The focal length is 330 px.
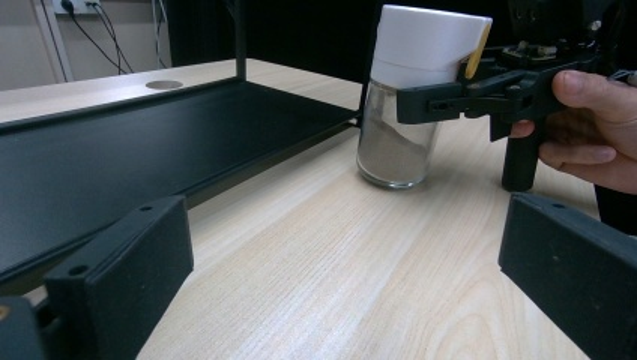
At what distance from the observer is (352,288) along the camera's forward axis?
18.9 centimetres

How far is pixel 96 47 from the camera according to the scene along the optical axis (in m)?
1.479

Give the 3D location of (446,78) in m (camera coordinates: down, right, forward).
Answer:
(-0.071, 0.089, 0.225)

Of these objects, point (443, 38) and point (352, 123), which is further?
point (352, 123)

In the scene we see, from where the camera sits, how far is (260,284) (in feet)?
0.609

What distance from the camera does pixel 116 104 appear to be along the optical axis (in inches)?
13.74

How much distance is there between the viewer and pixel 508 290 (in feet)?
0.651

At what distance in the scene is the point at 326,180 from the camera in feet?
0.958

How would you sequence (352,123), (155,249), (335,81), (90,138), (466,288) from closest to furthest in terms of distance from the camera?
(155,249)
(466,288)
(90,138)
(352,123)
(335,81)

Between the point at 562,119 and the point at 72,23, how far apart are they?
176.8 cm

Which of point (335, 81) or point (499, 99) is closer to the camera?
point (499, 99)

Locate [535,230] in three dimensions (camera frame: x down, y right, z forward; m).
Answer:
(0.012, 0.054, 0.080)

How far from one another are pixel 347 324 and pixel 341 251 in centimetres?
5.5

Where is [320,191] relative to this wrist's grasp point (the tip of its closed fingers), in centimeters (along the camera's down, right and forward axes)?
(0.1, -0.8, 16.1)

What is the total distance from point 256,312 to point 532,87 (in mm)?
224

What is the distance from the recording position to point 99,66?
1.522 meters

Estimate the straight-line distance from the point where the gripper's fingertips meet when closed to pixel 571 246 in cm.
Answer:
6.3

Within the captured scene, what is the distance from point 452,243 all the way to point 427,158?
0.076 m

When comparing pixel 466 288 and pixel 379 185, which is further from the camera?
pixel 379 185

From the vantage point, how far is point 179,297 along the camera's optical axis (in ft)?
0.566

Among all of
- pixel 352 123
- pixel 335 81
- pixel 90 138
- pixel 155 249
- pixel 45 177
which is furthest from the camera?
pixel 335 81

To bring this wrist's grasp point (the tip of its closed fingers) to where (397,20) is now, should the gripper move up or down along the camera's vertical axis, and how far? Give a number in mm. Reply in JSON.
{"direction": "up", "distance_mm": 114}

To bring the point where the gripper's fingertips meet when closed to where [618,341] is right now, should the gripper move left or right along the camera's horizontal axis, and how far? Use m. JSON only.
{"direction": "right", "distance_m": 0.048}

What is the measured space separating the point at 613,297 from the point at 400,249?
160 mm

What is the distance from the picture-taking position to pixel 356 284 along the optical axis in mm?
192

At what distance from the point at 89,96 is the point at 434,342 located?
1.563 ft

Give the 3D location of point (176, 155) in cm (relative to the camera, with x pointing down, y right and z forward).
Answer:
(-2.2, -12.1, 27.9)
